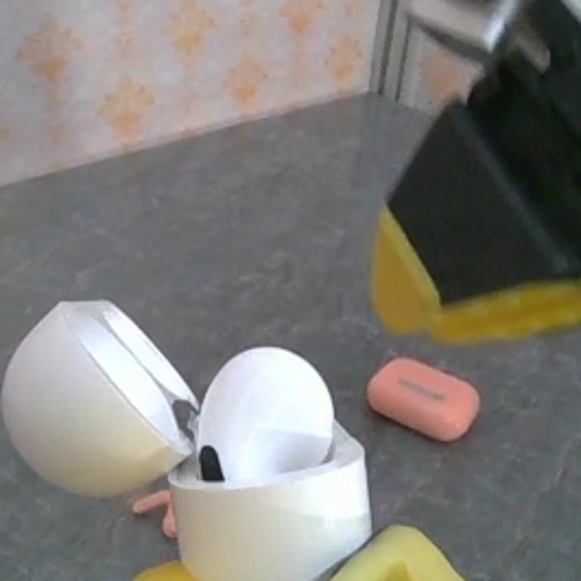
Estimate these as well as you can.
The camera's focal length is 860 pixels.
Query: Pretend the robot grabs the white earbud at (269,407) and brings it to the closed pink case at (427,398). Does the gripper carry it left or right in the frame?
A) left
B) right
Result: B
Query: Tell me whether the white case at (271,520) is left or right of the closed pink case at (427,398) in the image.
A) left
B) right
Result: A
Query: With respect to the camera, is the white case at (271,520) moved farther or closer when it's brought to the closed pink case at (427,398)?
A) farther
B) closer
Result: A
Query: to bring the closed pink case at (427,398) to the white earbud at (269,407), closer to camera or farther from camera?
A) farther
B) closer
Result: B
